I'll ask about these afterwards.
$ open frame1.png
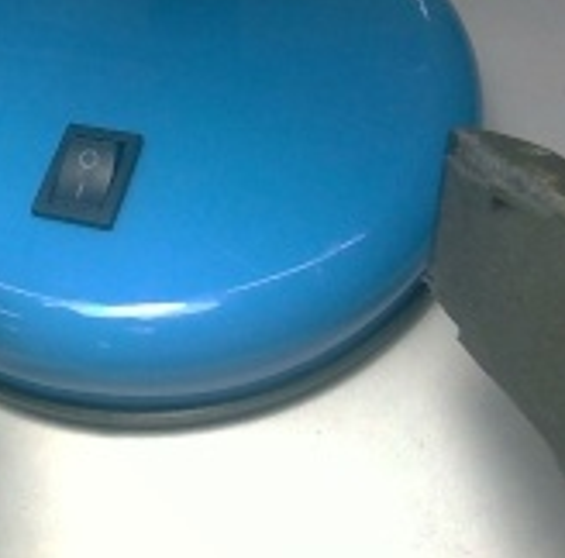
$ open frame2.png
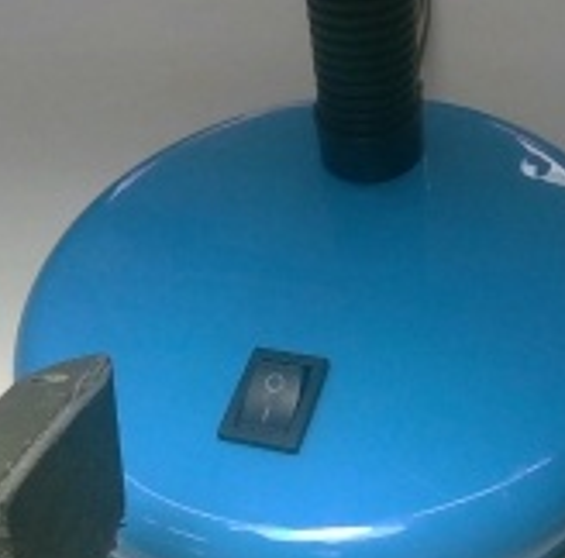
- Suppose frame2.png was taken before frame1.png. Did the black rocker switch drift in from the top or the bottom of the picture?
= the bottom
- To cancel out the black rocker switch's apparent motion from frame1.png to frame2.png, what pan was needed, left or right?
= right
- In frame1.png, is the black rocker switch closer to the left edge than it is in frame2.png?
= yes
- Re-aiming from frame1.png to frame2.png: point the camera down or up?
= up
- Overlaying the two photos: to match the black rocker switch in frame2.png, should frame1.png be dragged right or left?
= right
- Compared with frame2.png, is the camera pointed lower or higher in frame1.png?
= lower
